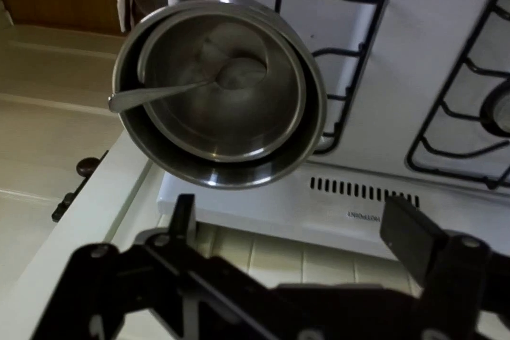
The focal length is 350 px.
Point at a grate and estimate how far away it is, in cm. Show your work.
Position in the image: (325, 184)
Edge pixels: (310, 182), (419, 201)
Size in the image = sqrt((419 - 310)**2 + (201 - 182)**2) = 111 px
True size ~ 15.8 cm
Distance from the camera = focal length * true size / size in the image = 350 * 15.8 / 111 = 49.8 cm
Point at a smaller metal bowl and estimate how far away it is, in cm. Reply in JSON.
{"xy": [230, 125], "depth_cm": 42.3}
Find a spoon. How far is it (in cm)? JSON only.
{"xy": [242, 72], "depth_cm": 40.5}
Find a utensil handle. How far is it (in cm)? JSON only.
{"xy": [124, 100], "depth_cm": 35.2}
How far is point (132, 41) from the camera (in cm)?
31.2
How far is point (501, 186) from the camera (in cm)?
49.1
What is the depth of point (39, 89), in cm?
109.1
